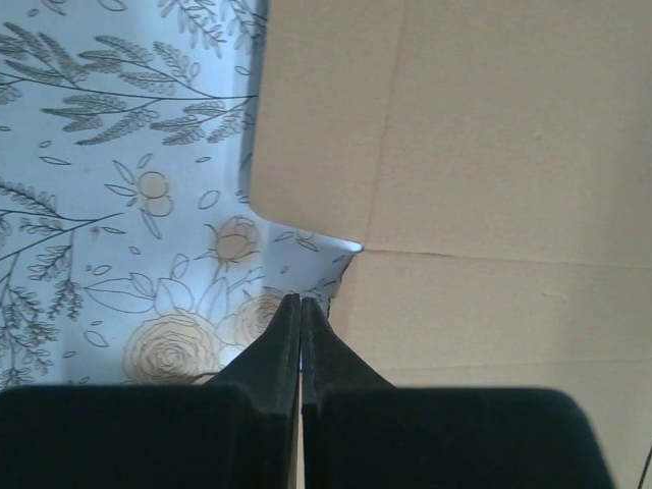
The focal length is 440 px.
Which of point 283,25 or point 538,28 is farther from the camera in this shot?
point 538,28

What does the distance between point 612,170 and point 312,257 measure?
0.174 m

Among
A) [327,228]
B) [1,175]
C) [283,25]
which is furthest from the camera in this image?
[327,228]

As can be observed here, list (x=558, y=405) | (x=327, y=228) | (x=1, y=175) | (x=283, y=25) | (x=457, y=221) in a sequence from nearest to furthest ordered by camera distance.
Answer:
(x=558, y=405) < (x=1, y=175) < (x=283, y=25) < (x=327, y=228) < (x=457, y=221)

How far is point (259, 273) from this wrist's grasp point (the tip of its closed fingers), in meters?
0.042

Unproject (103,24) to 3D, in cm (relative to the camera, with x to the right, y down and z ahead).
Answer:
(-7.5, -7.4, 14.4)

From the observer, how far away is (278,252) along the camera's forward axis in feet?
0.608

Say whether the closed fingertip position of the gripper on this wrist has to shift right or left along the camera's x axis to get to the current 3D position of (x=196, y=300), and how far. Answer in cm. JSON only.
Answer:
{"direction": "left", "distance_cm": 4.6}

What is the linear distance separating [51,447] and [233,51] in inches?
6.14

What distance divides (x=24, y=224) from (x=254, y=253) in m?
0.084

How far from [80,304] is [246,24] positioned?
0.122 meters

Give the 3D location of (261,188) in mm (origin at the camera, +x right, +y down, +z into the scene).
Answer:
(-26, -22, 176)

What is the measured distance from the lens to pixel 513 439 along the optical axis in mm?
32

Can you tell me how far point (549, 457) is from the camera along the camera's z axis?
3.1 centimetres

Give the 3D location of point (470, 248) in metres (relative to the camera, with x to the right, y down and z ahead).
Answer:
(0.071, 0.002, 0.219)

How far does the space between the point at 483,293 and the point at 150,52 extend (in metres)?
0.188

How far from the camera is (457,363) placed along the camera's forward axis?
23.5 centimetres

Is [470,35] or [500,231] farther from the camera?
[500,231]

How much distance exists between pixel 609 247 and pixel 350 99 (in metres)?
0.179

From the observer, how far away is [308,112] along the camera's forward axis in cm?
17.5

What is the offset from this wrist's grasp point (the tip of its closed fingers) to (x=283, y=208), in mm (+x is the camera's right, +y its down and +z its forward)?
(-10, -35, 32)

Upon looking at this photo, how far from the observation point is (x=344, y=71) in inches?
6.93

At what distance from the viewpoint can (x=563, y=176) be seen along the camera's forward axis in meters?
0.229

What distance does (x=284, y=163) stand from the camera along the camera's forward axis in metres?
0.177

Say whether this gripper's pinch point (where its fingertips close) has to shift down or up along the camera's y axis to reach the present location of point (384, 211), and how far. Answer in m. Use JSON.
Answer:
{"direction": "up", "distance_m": 0.035}

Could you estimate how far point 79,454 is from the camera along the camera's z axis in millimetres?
30

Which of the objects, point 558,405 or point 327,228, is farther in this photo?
point 327,228
